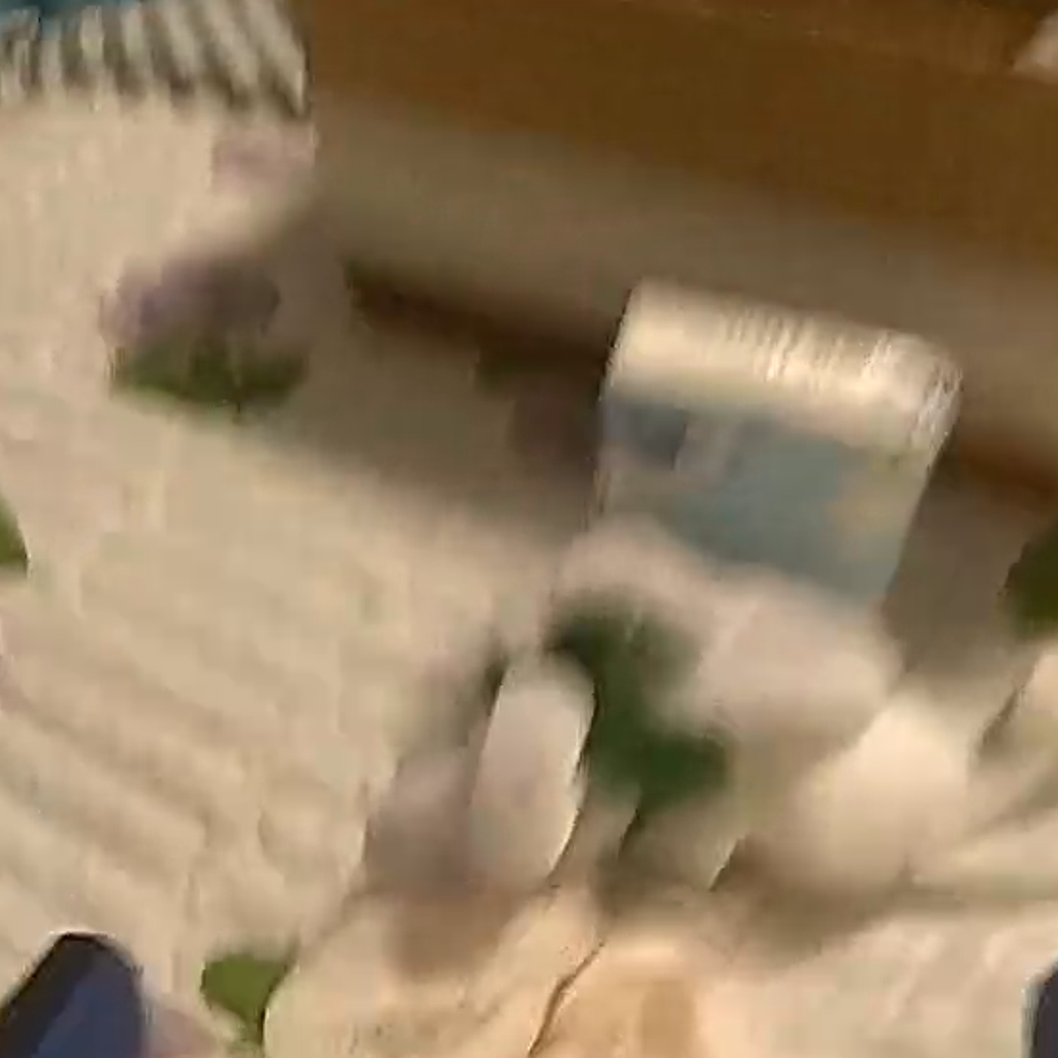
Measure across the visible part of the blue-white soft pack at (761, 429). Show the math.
Physical span ≈ 5.2 cm
Opposite edges: (606, 375), (924, 487)
Apparent span = √((924 - 606)² + (487 - 375)²) = 337 px
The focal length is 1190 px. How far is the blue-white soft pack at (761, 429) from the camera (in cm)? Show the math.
Depth = focal length × physical span / apparent span = 1190 × 5.2 / 337 = 18.4 cm
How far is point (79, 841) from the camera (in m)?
0.20
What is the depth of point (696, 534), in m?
0.19
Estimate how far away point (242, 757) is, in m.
0.21
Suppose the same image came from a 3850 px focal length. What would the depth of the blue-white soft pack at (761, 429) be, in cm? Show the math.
Depth = focal length × physical span / apparent span = 3850 × 5.2 / 337 = 59.4 cm
